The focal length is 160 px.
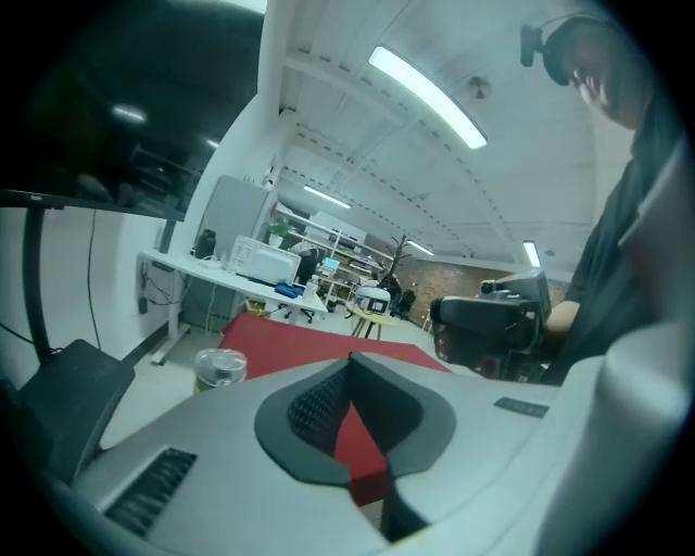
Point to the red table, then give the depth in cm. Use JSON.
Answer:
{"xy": [316, 339], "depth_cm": 67.6}

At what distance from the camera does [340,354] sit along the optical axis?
0.628 meters

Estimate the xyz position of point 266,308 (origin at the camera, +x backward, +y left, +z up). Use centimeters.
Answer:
(-242.3, 131.2, -53.3)

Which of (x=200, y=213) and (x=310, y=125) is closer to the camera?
(x=200, y=213)

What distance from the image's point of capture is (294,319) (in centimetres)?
122.1

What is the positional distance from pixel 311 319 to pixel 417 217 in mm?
3435

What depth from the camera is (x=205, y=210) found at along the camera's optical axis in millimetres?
1153

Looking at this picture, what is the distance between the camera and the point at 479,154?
140.5 cm

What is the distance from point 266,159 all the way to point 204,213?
1082 millimetres

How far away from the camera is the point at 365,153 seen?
2294 mm

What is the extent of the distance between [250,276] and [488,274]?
17.735ft

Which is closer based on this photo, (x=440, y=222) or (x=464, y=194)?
(x=464, y=194)

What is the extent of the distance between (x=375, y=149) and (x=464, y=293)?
4390 mm

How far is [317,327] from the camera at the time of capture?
2.533 meters

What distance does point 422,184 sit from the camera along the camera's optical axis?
8.278 feet

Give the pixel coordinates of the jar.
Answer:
(222, 368)

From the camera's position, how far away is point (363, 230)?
4904 mm

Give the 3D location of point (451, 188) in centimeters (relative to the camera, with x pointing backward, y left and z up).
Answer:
(-228.7, -169.5, 145.1)

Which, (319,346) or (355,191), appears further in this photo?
(355,191)
